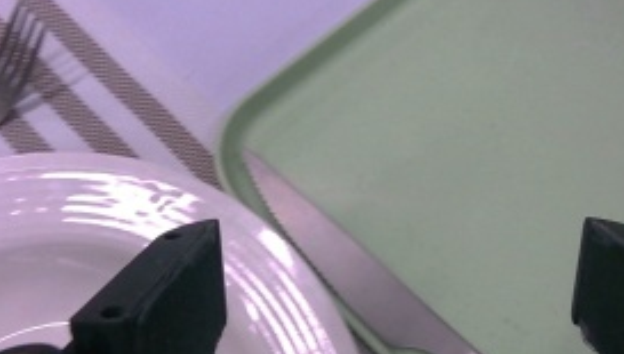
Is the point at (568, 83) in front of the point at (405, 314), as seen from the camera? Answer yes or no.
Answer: No.
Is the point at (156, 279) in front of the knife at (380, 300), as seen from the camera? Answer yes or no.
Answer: Yes.
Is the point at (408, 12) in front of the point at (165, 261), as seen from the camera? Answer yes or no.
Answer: No.
